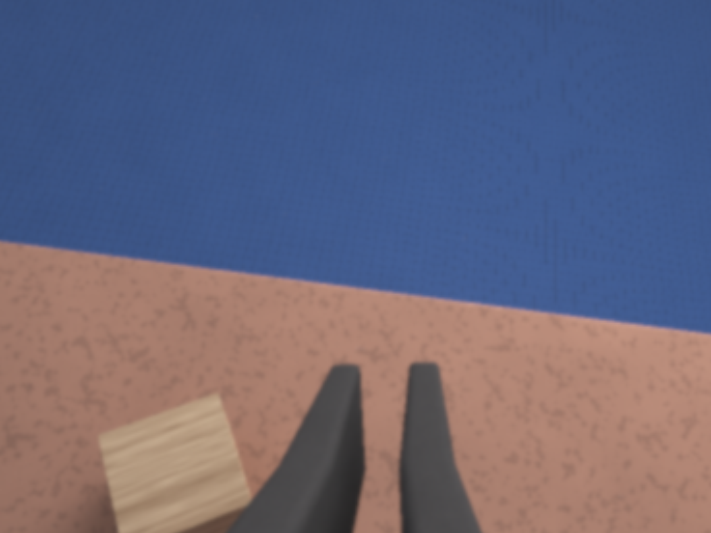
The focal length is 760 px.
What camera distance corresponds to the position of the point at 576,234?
4.311ft

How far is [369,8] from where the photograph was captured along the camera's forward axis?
1.58 meters

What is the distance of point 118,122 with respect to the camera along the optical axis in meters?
1.40

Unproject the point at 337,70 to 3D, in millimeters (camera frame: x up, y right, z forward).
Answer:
(388, -36, 1488)

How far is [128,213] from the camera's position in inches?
51.54

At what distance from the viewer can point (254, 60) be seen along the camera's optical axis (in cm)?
149.2

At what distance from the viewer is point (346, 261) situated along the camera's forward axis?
127.4 cm

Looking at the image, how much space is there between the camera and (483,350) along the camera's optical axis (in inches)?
13.07

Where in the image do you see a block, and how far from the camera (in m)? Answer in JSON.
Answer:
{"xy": [174, 483], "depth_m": 0.263}

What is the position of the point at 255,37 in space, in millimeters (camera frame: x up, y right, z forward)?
(460, -199, 1523)

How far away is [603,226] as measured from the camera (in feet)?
4.34

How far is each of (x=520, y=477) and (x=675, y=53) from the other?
59.05 inches
